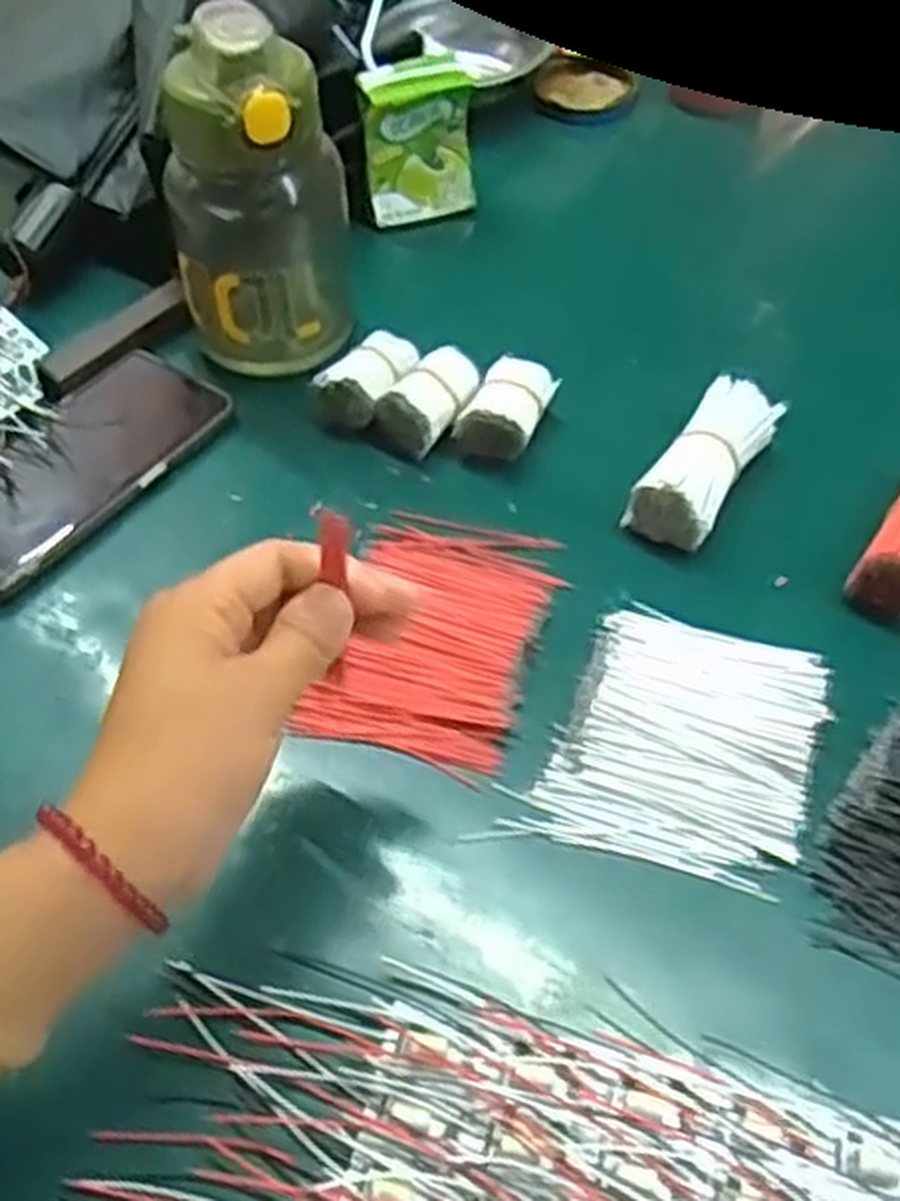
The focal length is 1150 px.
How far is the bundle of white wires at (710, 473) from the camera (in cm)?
53.8
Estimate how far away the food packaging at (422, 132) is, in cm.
68.0
